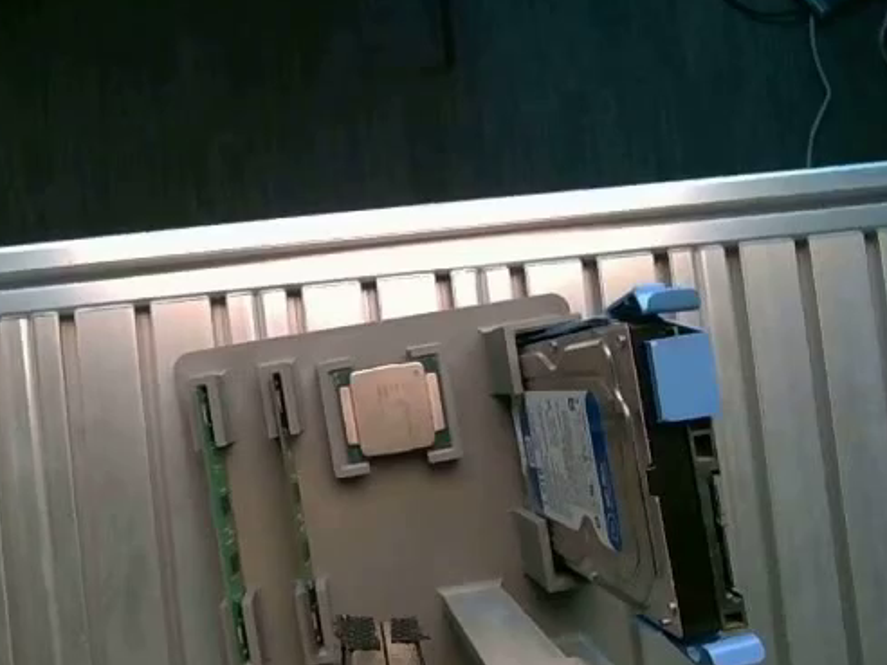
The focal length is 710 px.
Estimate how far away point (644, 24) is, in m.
1.309
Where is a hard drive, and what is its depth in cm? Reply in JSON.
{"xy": [613, 409], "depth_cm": 24.0}
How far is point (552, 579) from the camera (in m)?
0.328
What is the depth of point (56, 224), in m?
1.216
